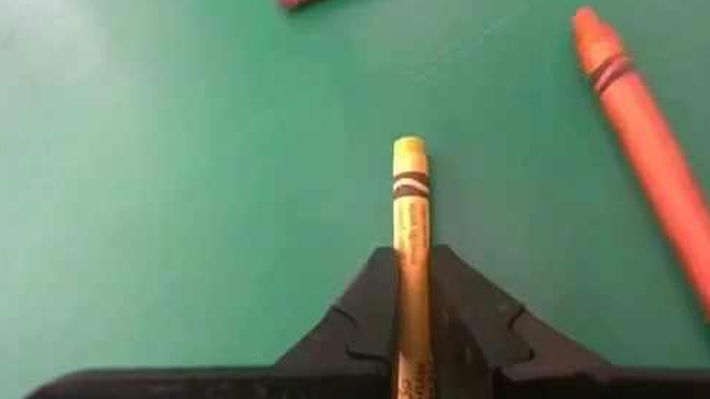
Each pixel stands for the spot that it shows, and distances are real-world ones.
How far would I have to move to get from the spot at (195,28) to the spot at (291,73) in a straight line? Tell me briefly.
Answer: I'd say 4.5 cm.
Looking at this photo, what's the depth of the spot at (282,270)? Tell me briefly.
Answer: The spot at (282,270) sits about 11.8 cm away.
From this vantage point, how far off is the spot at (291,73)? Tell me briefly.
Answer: That's 14.0 cm.
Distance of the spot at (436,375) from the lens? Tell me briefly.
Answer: 8.7 cm, roughly.
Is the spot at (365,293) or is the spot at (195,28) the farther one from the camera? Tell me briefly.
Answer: The spot at (195,28) lies farther out.
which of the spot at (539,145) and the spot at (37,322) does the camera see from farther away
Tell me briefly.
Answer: The spot at (37,322) is further.
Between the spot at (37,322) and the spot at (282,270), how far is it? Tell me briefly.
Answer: I get 7.6 cm.
